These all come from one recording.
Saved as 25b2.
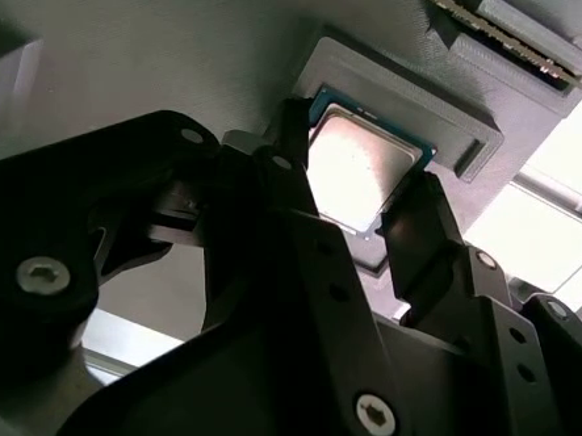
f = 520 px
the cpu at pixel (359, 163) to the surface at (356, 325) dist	0.075 m.
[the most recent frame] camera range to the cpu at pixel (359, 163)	0.145 m.
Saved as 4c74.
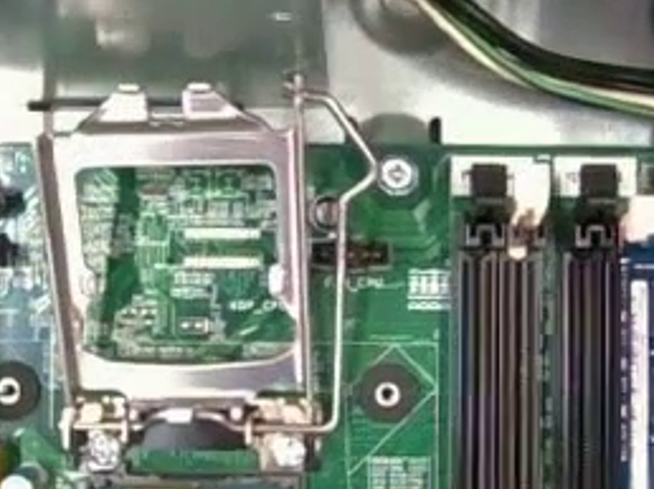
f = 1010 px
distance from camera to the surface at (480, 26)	0.189 m.
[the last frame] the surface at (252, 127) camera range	0.174 m.
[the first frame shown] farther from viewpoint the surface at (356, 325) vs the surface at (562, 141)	The surface at (562, 141).
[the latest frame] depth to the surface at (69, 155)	0.177 m.
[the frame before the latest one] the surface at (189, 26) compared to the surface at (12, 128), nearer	The surface at (189, 26).
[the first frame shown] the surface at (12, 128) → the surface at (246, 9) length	0.083 m.
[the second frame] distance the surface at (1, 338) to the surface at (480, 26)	0.112 m.
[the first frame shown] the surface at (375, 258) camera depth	0.167 m.
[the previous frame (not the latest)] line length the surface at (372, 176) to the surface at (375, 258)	0.032 m.
